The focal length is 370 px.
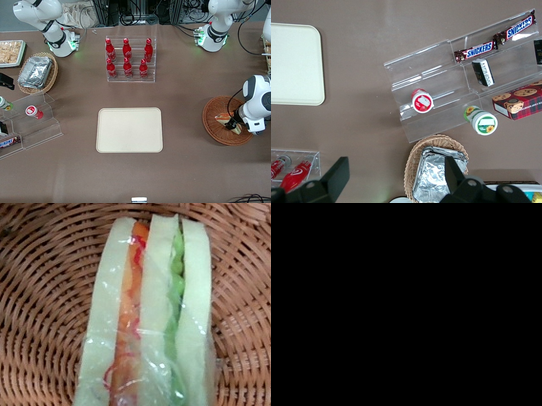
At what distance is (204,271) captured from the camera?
0.519ft

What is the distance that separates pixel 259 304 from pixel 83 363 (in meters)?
0.103

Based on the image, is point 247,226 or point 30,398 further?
point 30,398

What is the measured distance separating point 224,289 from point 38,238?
0.104 metres

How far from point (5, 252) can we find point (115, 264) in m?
0.079

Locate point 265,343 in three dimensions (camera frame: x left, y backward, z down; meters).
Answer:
(-0.072, -0.200, 0.021)

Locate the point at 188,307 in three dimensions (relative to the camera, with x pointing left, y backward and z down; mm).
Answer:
(-22, -150, 1)

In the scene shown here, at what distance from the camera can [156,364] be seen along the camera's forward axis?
14.1cm

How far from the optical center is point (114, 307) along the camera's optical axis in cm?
15.1

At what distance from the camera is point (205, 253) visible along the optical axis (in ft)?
0.531

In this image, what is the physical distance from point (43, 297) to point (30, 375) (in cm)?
4.6

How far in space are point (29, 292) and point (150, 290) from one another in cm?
9.0

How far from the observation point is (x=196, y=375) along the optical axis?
14.2cm

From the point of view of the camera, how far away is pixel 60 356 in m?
0.222

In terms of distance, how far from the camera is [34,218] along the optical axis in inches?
7.84

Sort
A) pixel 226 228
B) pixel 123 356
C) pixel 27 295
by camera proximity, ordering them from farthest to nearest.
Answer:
pixel 27 295, pixel 226 228, pixel 123 356

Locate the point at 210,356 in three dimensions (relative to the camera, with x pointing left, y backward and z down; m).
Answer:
(-0.031, -0.151, 0.021)

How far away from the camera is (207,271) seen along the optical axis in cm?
15.9

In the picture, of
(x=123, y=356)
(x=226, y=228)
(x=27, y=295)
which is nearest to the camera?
(x=123, y=356)

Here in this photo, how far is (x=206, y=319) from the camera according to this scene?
150 millimetres

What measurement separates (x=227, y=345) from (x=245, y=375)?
0.020 m

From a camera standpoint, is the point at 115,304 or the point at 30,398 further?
the point at 30,398

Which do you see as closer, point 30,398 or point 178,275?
point 178,275
